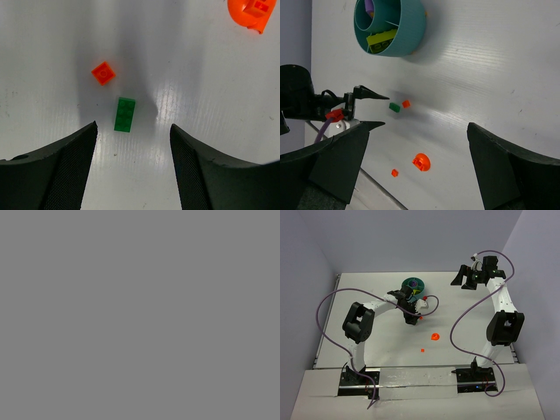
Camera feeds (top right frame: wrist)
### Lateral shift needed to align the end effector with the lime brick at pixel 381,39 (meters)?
Left: 0.080 m

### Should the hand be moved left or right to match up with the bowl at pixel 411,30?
Left

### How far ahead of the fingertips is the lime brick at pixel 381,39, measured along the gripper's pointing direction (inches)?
9.3 in

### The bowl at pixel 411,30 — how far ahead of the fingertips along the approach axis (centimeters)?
24.9 cm

